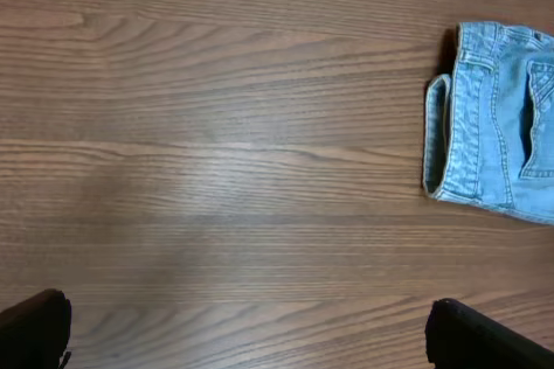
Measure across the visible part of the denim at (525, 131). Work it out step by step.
Physical size: about 20.7 cm
Edges: (523, 218), (529, 28)
Size in the image = sqrt((529 - 523)^2 + (218 - 28)^2) = 190 px
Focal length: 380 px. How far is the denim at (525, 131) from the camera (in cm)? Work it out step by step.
Depth = focal length * physical size / size in the image = 380 * 20.7 / 190 = 41.4 cm
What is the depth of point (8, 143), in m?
0.347
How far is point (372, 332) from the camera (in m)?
0.411
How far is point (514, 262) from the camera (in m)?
0.446
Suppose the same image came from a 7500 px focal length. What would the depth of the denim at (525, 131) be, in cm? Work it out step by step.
Depth = focal length * physical size / size in the image = 7500 * 20.7 / 190 = 817.1 cm
